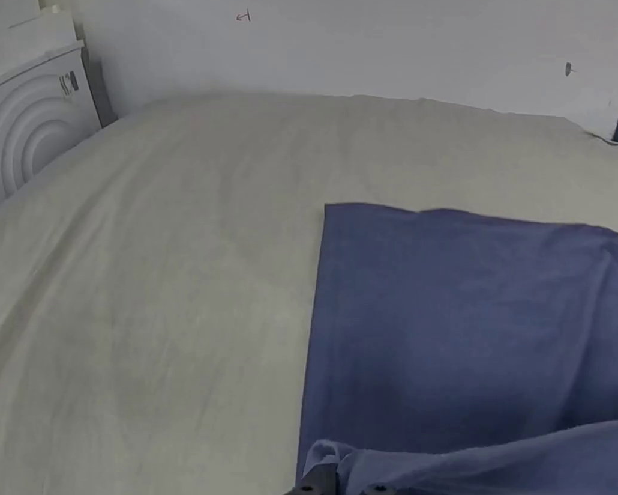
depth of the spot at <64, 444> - 20.5 centimeters
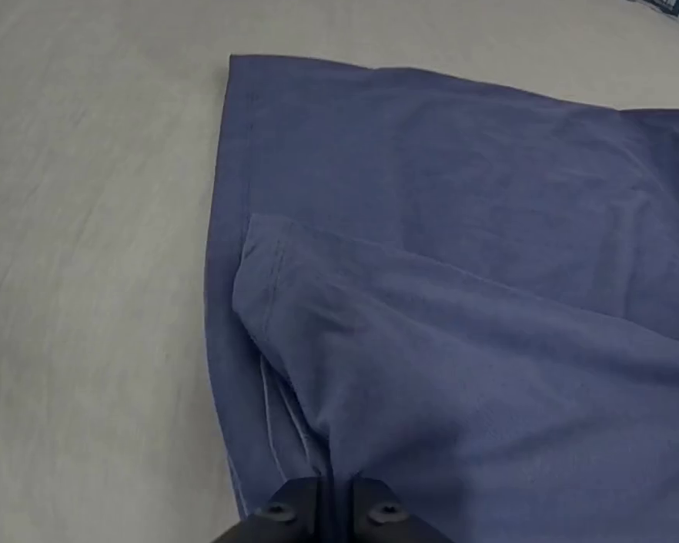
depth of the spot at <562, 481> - 15.9 centimeters
